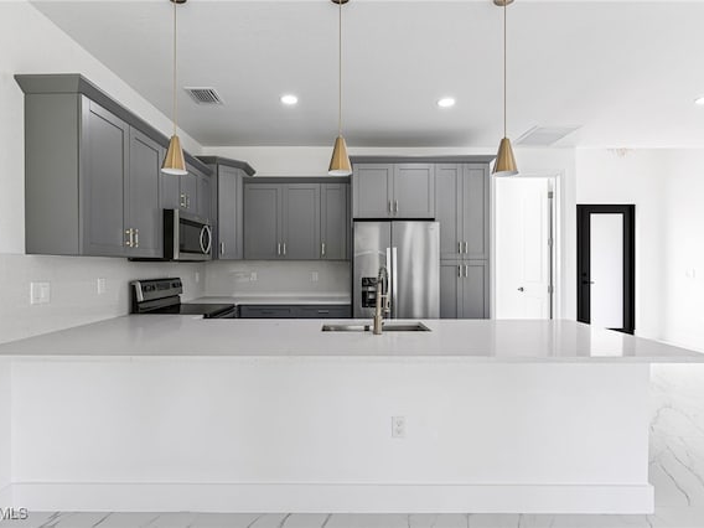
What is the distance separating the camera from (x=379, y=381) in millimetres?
2236

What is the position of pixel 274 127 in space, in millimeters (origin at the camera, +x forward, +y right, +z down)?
(4238, -725, -1278)

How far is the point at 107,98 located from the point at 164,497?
6.62ft

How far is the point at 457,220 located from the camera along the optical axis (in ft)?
14.9

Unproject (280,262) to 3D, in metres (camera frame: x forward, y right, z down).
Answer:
(5.07, -0.80, -0.02)

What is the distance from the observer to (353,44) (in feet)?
8.69

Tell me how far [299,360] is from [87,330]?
1.42 meters

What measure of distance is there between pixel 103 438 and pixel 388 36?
2580mm

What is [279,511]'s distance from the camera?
221 centimetres

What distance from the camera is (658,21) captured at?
2.45 metres

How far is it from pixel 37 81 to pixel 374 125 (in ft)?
8.91

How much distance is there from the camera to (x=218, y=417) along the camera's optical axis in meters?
2.21

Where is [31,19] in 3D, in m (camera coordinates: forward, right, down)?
(2.25, -1.62, -1.23)

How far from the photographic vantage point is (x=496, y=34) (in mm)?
2559

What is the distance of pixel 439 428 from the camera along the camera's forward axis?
224 centimetres

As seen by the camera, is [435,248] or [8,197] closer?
[8,197]

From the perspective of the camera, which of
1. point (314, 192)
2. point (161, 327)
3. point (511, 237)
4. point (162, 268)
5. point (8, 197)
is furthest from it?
point (511, 237)

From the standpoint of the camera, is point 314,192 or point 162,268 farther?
point 314,192

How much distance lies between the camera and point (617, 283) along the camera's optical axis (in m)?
6.88

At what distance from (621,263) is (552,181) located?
98.3 inches

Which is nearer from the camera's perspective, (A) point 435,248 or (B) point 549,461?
(B) point 549,461

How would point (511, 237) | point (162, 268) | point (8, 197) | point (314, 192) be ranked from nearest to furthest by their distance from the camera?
point (8, 197), point (162, 268), point (314, 192), point (511, 237)

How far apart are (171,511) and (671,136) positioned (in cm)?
547
